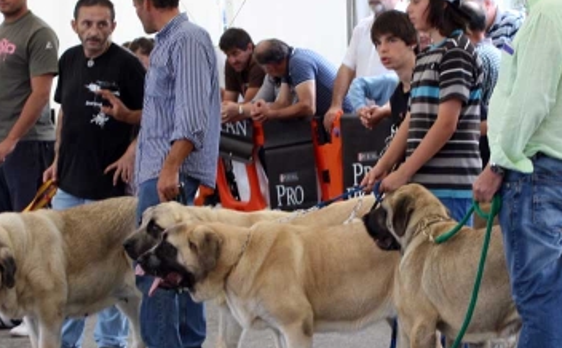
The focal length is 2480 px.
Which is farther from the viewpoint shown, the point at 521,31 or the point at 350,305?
the point at 350,305

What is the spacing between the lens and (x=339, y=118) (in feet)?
58.9

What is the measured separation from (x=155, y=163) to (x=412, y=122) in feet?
6.20

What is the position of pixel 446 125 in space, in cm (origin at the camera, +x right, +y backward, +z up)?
(71, -1076, 21)

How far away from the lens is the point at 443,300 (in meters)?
10.0

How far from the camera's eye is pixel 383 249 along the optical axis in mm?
10977

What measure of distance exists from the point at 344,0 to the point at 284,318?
1139 cm

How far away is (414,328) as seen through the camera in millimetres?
10164

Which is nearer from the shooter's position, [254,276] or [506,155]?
[506,155]

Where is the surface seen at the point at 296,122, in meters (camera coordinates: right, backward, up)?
(0.12, -19.12, 0.40)

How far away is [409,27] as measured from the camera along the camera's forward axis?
12.3 m

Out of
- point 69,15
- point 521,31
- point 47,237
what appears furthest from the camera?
point 69,15

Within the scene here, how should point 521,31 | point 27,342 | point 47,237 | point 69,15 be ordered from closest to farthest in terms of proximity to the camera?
point 521,31
point 47,237
point 27,342
point 69,15

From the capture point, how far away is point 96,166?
45.7ft

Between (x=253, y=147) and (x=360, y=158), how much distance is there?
2.51 metres

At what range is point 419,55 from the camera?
11.5m

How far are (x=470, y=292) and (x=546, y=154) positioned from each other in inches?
33.8

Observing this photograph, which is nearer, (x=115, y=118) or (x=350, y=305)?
(x=350, y=305)

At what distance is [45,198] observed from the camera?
48.9 feet

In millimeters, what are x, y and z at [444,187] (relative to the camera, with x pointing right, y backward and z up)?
(735, -11174, -61)

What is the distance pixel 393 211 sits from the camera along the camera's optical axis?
10553 mm

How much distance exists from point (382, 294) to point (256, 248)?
2.08 ft

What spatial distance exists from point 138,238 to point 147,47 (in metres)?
9.74
